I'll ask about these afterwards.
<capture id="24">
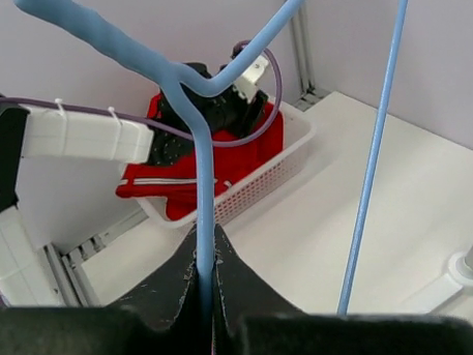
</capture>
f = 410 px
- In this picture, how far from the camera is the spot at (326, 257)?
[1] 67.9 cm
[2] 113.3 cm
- [1] 67.9 cm
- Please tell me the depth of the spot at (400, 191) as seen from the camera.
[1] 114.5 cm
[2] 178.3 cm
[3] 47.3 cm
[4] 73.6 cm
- [4] 73.6 cm
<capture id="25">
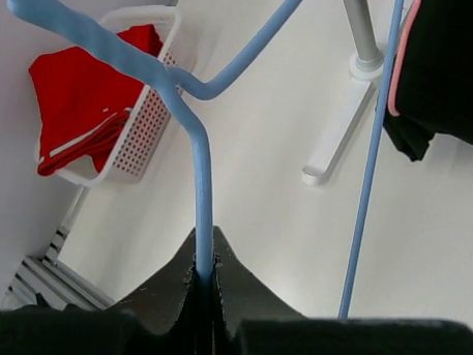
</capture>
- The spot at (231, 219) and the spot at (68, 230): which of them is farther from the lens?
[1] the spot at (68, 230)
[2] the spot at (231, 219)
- [1] the spot at (68, 230)
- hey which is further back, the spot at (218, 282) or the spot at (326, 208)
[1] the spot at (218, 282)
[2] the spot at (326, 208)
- [2] the spot at (326, 208)
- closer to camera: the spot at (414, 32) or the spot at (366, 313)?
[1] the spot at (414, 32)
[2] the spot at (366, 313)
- [1] the spot at (414, 32)
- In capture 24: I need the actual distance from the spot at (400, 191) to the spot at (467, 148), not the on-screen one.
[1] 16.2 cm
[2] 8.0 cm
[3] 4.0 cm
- [1] 16.2 cm
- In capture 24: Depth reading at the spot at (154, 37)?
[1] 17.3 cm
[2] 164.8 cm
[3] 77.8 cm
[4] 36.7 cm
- [3] 77.8 cm
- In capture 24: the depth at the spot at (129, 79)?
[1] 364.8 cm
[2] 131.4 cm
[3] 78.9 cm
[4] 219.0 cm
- [3] 78.9 cm
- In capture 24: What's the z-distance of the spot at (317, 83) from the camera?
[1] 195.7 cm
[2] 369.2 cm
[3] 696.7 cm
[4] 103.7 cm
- [4] 103.7 cm
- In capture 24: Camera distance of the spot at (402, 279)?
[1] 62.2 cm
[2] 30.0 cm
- [1] 62.2 cm
